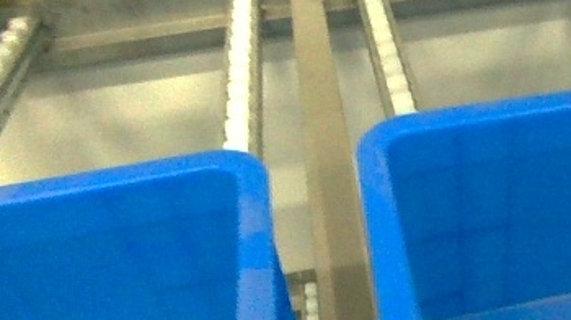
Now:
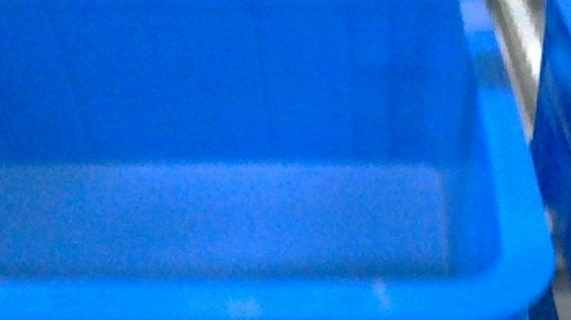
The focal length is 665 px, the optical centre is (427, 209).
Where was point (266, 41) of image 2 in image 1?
[25, 281]
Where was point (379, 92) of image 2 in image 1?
[193, 302]
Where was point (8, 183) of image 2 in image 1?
out of view
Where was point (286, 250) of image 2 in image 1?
out of view
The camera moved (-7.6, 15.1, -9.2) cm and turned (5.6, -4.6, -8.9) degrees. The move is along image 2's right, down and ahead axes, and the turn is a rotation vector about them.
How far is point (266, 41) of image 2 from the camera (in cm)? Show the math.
In image 1: (25, 281)
Lens distortion: small
With the camera's turn undone = (25, 281) rotated by (-5.6, 4.6, 8.9) degrees = (80, 285)
Shift in y = 285 − 41 = 244 px
Pixels from centre = 285 − 209 = 76 px
Depth = (focal length × move down − pixels from centre × move ahead) ÷ shift = (665 × 15.1 − 76 × (-9.2)) ÷ 244 = (10041.5 − (-699.2)) ÷ 244 = 10740.7 ÷ 244 = 44.0 cm
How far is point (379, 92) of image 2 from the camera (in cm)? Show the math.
In image 1: (193, 302)
Lens distortion: small
With the camera's turn undone = (193, 302) rotated by (-5.6, 4.6, 8.9) degrees = (232, 333)
Shift in y = 333 − 92 = 241 px
Pixels from centre = 333 − 209 = 124 px
Depth = (focal length × move down − pixels from centre × move ahead) ÷ shift = (665 × 15.1 − 124 × (-9.2)) ÷ 241 = (10041.5 − (-1140.8)) ÷ 241 = 11182.3 ÷ 241 = 46.4 cm
